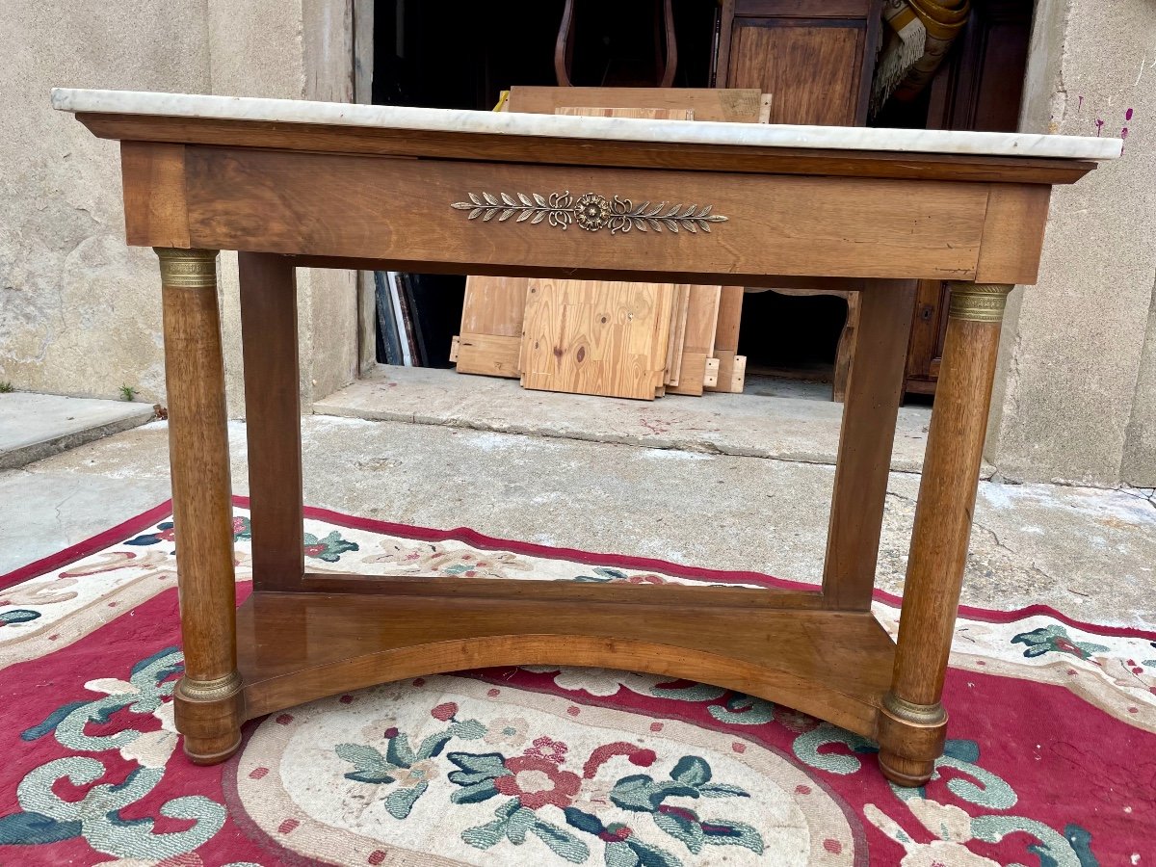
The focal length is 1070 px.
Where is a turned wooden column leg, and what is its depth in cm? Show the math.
Location: (201, 508)
Edges: (187, 250), (215, 761)
Size in the image = √((215 - 187)² + (761 - 250)²) = 512 px
Real size ≈ 63.5 cm
Distance from the camera = focal length × real size / size in the image = 1070 × 63.5 / 512 = 132.7 cm
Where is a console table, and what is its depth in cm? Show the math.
Location: (586, 236)
Edges: (166, 357), (990, 389)
Size in the image = √((990 - 166)² + (389 - 357)²) = 825 px
Real size ≈ 98.9 cm
Distance from the camera = focal length × real size / size in the image = 1070 × 98.9 / 825 = 128.3 cm
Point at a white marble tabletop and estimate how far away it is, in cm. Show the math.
Location: (586, 128)
Edges: (52, 96), (1120, 152)
Size in the image = √((1120 - 52)² + (152 - 96)²) = 1069 px
Real size ≈ 118.2 cm
Distance from the camera = focal length × real size / size in the image = 1070 × 118.2 / 1069 = 118.3 cm
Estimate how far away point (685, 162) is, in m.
1.233
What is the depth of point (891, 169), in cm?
122.6
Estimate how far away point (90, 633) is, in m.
1.686
